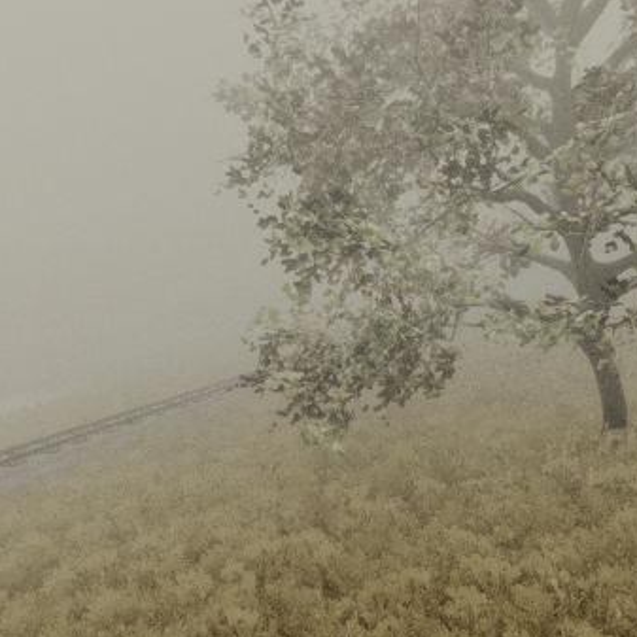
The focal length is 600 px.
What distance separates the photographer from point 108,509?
11.9m

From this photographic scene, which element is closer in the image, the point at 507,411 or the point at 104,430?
the point at 507,411

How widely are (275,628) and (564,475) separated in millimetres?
5631

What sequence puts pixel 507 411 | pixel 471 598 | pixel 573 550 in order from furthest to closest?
pixel 507 411
pixel 573 550
pixel 471 598

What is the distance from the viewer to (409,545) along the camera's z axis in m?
8.35

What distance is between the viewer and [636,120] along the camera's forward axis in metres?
12.1

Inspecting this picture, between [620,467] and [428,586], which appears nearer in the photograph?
[428,586]

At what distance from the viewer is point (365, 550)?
7.79 m

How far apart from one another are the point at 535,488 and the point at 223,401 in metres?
16.0

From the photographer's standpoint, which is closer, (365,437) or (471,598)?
(471,598)

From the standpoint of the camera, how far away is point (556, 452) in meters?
10.9

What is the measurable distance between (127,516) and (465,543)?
6474mm

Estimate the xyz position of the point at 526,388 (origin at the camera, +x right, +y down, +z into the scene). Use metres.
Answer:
(5.74, 2.07, 18.04)

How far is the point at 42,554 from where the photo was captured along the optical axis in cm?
923

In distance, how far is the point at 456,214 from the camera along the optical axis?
30.2 feet

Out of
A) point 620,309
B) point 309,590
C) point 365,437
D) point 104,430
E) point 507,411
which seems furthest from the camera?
point 620,309

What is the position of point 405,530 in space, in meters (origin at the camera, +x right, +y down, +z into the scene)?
(1.32, 3.39, 9.72)

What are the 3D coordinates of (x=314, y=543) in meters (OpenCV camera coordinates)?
(-0.09, 3.17, 8.38)

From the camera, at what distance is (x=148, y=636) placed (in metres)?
6.30

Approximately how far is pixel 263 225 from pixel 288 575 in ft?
16.1

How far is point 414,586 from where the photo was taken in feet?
24.0
